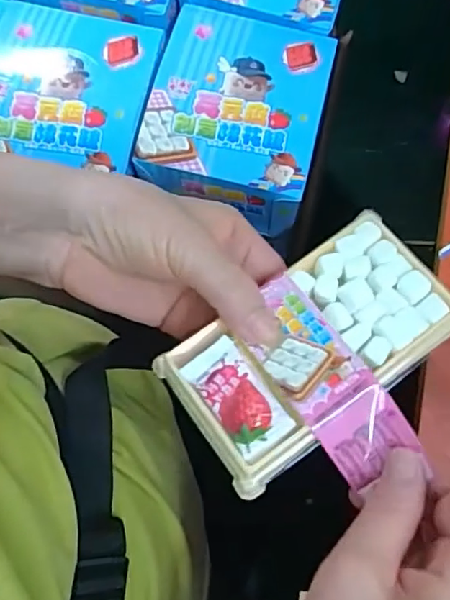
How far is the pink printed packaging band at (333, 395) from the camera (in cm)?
26.5
